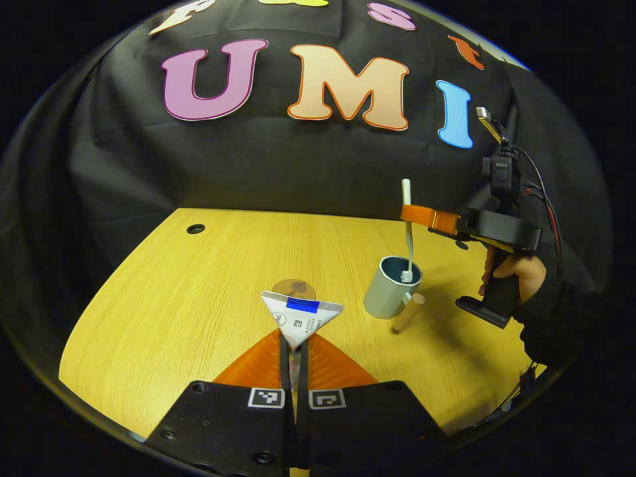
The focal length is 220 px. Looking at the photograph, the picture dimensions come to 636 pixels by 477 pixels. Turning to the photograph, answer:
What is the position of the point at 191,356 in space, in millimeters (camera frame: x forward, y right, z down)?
(221, -179, 195)

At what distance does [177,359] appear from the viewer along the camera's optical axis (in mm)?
208

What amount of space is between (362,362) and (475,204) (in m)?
0.838

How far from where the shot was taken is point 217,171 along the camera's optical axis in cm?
53.0

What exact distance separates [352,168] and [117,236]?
828mm

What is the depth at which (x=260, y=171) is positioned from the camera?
0.556 metres

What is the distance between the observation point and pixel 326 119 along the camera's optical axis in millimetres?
487

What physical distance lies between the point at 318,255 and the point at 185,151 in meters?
0.492

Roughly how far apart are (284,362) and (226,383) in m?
0.035

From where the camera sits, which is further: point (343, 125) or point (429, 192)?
point (429, 192)

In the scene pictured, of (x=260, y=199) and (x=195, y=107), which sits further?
(x=260, y=199)

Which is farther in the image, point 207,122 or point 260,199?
point 260,199

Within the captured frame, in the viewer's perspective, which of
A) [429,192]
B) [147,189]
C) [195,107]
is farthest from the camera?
[429,192]

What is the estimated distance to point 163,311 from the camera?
27.5cm

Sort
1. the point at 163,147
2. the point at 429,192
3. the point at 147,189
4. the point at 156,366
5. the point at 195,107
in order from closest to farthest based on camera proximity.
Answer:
the point at 156,366, the point at 195,107, the point at 163,147, the point at 147,189, the point at 429,192

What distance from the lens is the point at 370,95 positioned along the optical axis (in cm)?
45.2

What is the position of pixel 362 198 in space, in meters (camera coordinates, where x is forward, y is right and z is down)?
(0.654, 0.144, -0.144)

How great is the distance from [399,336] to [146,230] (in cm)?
79.6

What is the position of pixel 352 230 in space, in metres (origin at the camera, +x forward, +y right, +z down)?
(0.614, 0.102, -0.028)

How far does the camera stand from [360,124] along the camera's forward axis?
0.505 m

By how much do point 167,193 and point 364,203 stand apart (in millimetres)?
635

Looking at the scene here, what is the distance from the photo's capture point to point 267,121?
0.465m

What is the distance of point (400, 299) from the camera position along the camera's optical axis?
302 millimetres
